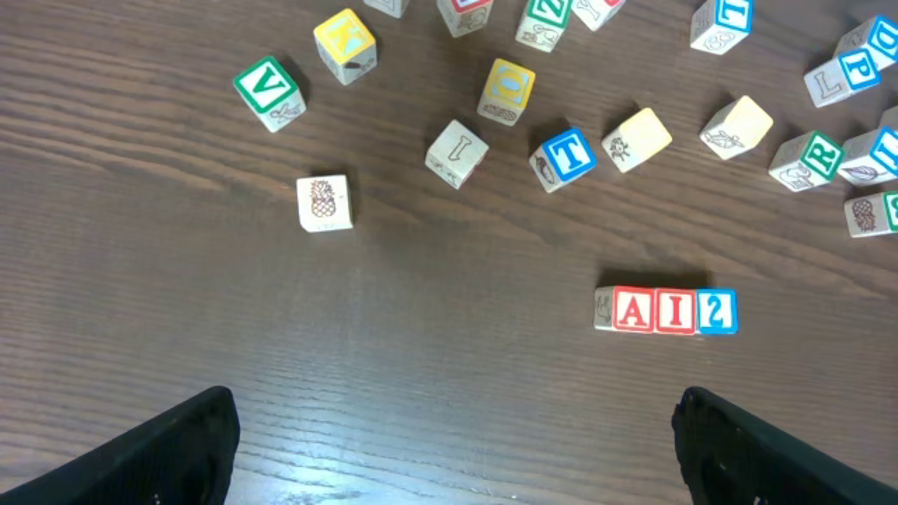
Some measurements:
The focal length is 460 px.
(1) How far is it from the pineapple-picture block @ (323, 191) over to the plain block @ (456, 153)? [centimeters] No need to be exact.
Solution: Estimated: 9 cm.
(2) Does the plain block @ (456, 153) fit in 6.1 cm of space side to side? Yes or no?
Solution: Yes
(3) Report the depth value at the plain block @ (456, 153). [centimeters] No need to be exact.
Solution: I'd say 30 cm.
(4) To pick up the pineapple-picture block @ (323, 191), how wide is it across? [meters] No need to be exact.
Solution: About 0.03 m, judging by the image.
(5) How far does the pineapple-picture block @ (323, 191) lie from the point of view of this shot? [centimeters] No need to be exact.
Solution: Around 28 cm.
